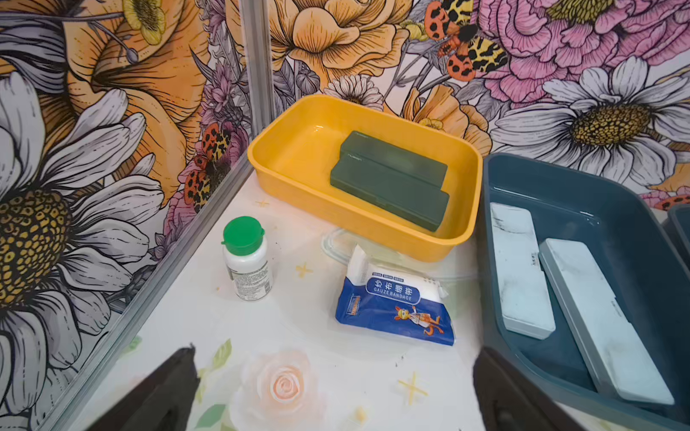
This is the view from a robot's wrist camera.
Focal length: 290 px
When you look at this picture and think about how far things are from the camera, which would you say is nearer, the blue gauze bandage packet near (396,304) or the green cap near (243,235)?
The green cap
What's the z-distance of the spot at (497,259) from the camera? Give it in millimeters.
406 mm
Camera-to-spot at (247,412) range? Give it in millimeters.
290 mm
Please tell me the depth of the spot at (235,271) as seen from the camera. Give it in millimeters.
308 mm
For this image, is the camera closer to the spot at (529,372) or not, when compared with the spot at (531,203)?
Yes
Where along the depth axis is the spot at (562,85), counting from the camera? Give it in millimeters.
472 mm
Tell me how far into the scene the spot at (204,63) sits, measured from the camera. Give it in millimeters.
411 mm
